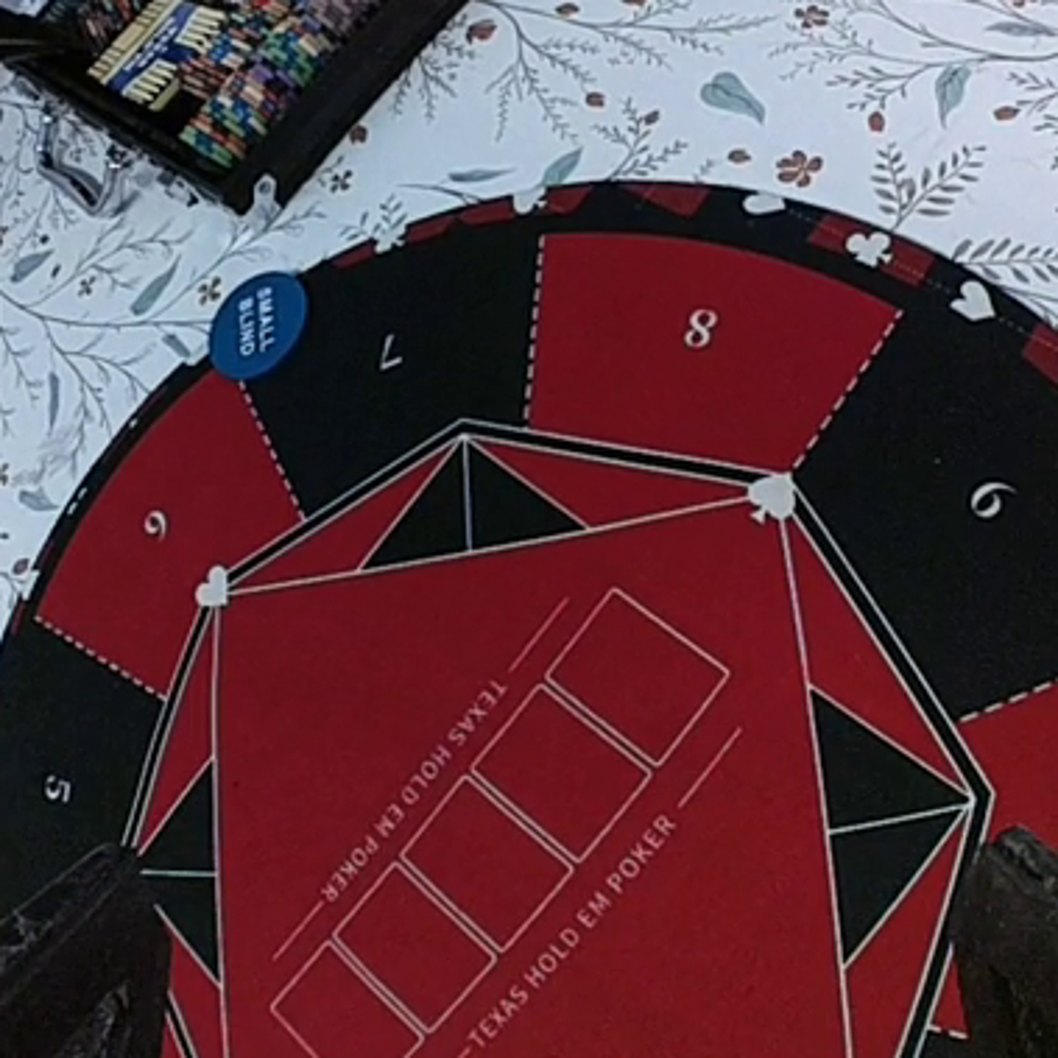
how wide would u say the blue button is
(in cm) Just the number.
5.0
The blue button is how far from the camera? (in cm) Just the number.
37.8
